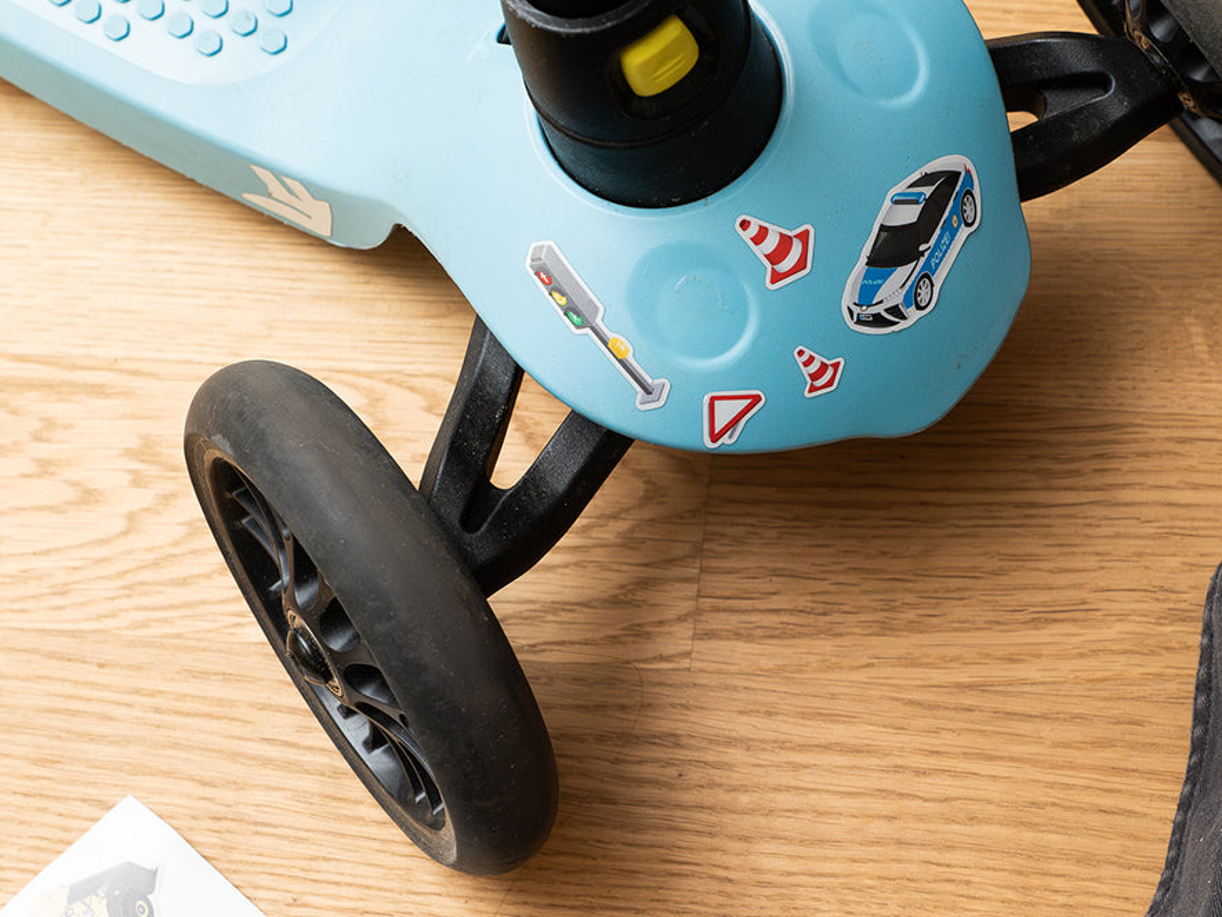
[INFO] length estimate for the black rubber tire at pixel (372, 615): 0.13 metres
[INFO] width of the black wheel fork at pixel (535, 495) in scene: 0.06 metres
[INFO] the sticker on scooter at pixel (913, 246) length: 0.05 metres
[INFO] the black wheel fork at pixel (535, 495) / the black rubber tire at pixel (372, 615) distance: 0.07 metres
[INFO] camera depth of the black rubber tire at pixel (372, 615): 0.43 metres
